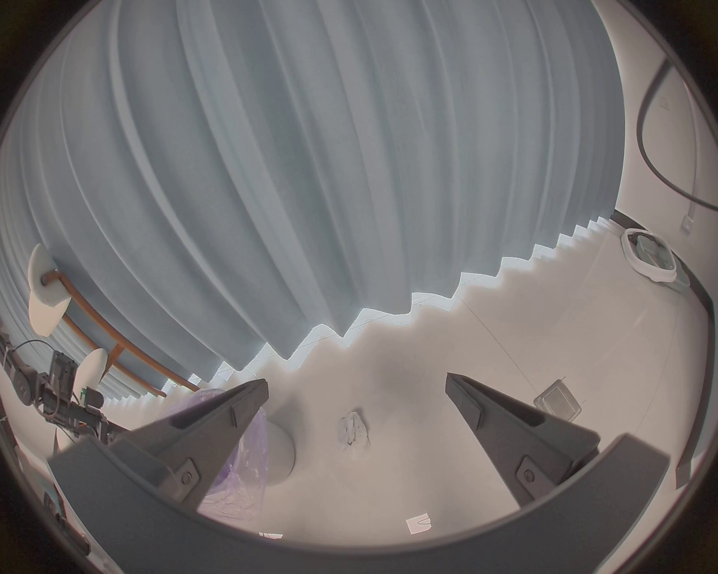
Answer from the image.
Prompt: Give me the range from the camera to the spot at (336, 347).
[A] 53.2 inches [B] 25.9 inches [C] 12.6 inches [D] 109.2 inches
Response: B

Prompt: Say whether the spot at (224, 398) sits closer to the lens than the spot at (381, 304) does.
[A] No [B] Yes
Response: B

Prompt: How far is the spot at (332, 308) from the spot at (224, 398)?
[A] 6.0 inches [B] 3.3 inches [C] 20.1 inches [D] 11.0 inches
Response: C

Prompt: I need the actual distance from the spot at (225, 352) to the spot at (381, 304), not the on-screen one.
[A] 22.7 inches [B] 10.3 inches [C] 15.3 inches
Response: A

Prompt: From the camera, how far is the spot at (225, 352)?
[A] 11.0 inches [B] 22.5 inches [C] 5.4 inches
Response: B

Prompt: what depth is the spot at (419, 418) at
[A] 8.0 inches [B] 16.8 inches [C] 3.8 inches [D] 1.8 inches
Response: B

Prompt: Say how far the spot at (419, 418) is from the spot at (208, 380).
[A] 31.5 inches [B] 69.3 inches
Response: A

Prompt: How far off is the spot at (208, 380) from whoever took this picture?
[A] 53.6 inches [B] 24.5 inches [C] 256.5 inches [D] 117.2 inches
Response: B

